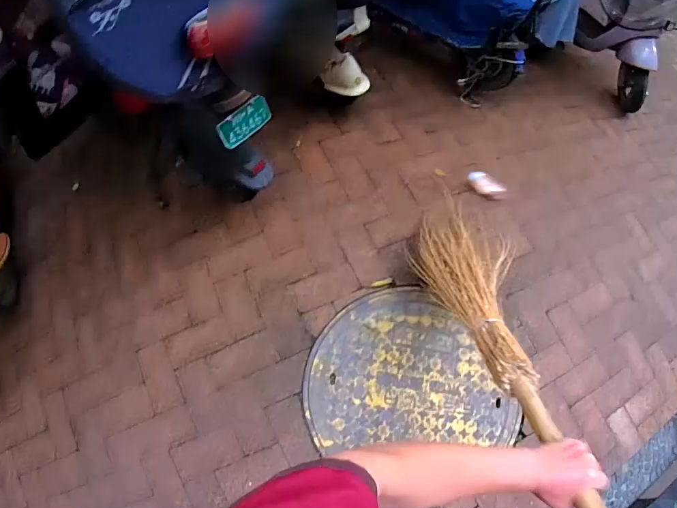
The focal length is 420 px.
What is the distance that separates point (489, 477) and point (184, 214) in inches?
53.95

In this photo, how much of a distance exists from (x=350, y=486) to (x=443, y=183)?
1.429m

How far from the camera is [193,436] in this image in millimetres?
1149

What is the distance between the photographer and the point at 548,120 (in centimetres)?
177.3

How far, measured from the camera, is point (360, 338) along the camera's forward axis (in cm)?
130.7

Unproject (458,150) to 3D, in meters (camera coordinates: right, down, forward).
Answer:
(0.484, -0.444, 1.673)

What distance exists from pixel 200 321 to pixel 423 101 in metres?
1.367

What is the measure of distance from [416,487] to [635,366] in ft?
4.677

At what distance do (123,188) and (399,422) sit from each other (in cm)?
134.0

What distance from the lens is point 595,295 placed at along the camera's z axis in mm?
1379

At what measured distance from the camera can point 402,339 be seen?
1.312 metres

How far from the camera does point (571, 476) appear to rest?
1.197 ft

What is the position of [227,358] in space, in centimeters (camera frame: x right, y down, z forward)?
(-35.6, 31.7, 127.0)

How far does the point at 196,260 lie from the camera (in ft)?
4.685

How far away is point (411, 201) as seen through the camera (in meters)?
1.552

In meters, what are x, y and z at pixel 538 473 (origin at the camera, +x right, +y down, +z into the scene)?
(0.215, 0.238, 0.374)

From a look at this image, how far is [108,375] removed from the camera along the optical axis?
1.214m
